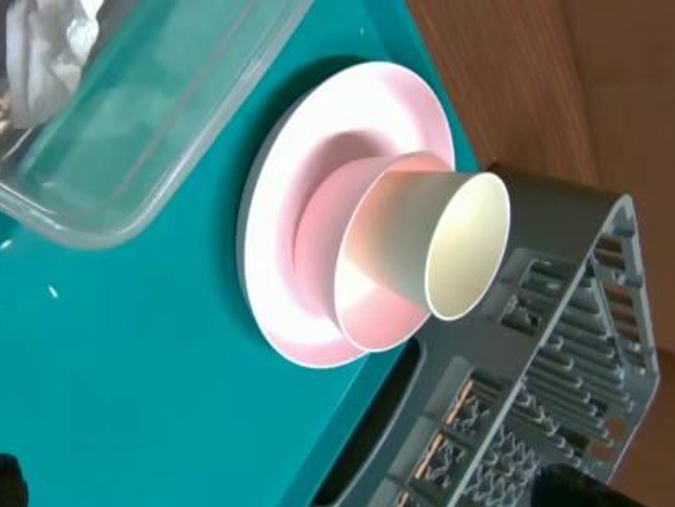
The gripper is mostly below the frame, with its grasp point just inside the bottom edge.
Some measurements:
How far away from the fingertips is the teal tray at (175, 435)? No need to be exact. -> 0.23 metres
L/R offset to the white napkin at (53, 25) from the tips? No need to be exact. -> left by 0.07 metres
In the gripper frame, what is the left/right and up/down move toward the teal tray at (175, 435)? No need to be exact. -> left by 0.06 metres, down by 0.14 metres
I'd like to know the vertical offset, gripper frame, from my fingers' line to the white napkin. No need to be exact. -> up by 0.08 metres
